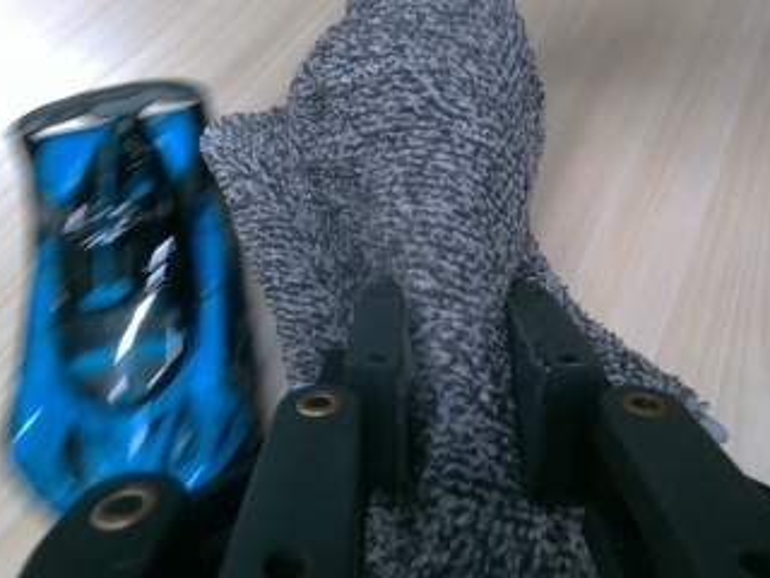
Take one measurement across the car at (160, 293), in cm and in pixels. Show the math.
Physical span ≈ 6.4 cm
Endpoints: (30, 299), (242, 290)
Apparent span = √((242 - 30)² + (299 - 290)²) = 212 px
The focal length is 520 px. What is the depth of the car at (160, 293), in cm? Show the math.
Distance from the camera = focal length · physical span / apparent span = 520 · 6.4 / 212 = 15.7 cm
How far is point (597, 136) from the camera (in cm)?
22.3
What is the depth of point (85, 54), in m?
0.247
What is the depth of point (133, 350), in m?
0.152
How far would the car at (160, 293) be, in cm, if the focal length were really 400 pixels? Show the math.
Distance from the camera = focal length · physical span / apparent span = 400 · 6.4 / 212 = 12.1 cm
